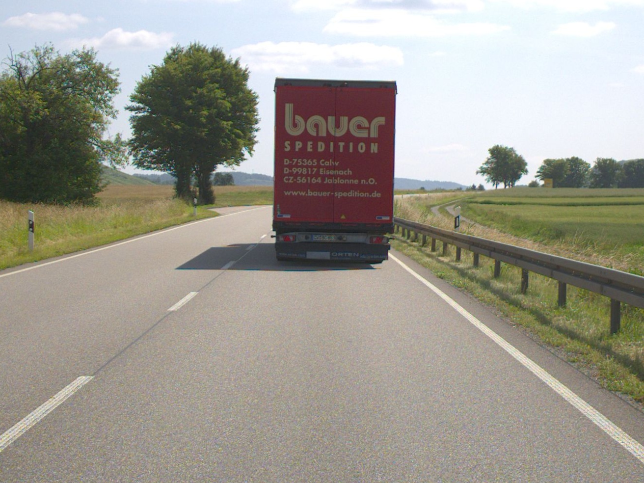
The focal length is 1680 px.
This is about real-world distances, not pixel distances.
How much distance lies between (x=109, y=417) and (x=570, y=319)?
34.0 ft

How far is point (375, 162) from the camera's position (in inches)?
1359

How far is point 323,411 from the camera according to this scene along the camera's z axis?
38.8 feet

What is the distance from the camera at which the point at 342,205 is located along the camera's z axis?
34.6 metres

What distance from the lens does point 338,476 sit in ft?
29.9

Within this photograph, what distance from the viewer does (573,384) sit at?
1372 cm

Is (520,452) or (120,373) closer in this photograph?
(520,452)

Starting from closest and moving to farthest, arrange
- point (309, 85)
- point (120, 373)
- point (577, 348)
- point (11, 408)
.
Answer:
point (11, 408), point (120, 373), point (577, 348), point (309, 85)

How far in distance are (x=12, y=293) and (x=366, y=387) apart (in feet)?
41.0

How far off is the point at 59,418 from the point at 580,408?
3716 millimetres

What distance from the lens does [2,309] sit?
21361 millimetres

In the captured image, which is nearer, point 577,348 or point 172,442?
point 172,442

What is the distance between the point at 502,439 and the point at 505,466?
111 cm

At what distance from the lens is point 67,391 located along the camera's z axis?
12.8 metres

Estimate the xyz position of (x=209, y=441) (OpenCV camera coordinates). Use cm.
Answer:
(-70, 123, 1041)

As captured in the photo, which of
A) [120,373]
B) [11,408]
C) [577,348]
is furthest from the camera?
[577,348]

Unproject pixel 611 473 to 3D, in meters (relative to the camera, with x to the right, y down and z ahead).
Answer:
(1.60, 1.28, 9.29)

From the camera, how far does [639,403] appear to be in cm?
1254

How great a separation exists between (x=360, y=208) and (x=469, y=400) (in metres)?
22.1

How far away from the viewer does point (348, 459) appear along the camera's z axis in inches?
378

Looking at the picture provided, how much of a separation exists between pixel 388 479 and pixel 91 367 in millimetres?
6026

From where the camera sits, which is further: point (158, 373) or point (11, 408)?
point (158, 373)

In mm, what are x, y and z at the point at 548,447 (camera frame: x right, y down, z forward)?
(1374, 1243, 10224)
